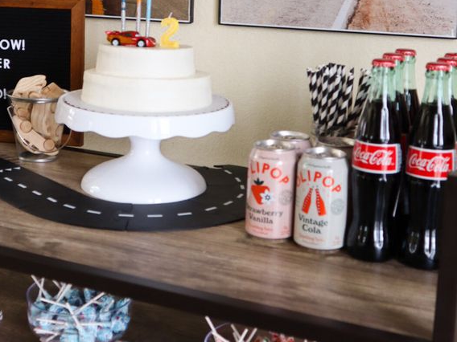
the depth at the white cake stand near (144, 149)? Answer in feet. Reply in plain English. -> Seen from the camera, the white cake stand near (144, 149) lies at a depth of 5.3 feet.
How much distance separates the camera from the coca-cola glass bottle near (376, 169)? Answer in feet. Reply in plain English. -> From the lens, the coca-cola glass bottle near (376, 169) is about 4.5 feet away.
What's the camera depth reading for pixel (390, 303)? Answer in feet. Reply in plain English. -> Looking through the camera, pixel (390, 303) is about 4.2 feet away.
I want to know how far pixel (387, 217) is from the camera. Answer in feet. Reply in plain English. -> Pixel (387, 217) has a depth from the camera of 4.5 feet.
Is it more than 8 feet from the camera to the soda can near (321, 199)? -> No
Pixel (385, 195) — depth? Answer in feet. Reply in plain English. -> The distance between the lens and pixel (385, 195) is 4.5 feet.
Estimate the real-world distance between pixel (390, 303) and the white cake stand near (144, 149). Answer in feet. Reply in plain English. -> The straight-line distance between pixel (390, 303) and the white cake stand near (144, 149) is 1.5 feet.
